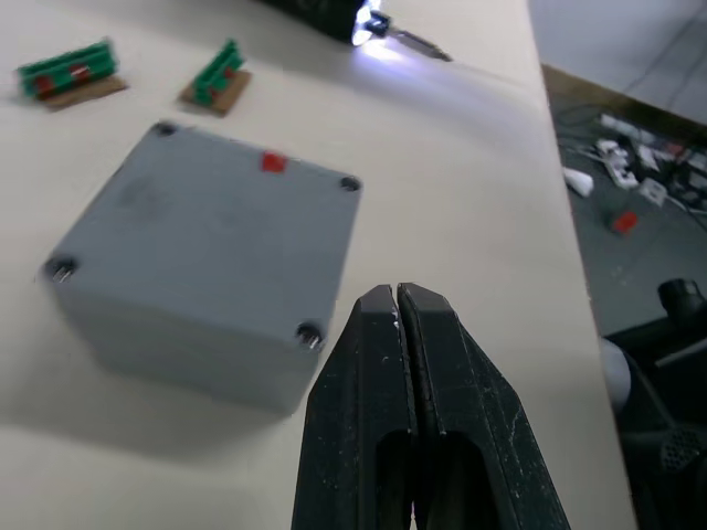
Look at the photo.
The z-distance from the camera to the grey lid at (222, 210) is 12.6 centimetres.
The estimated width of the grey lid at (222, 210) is 7.0 centimetres.
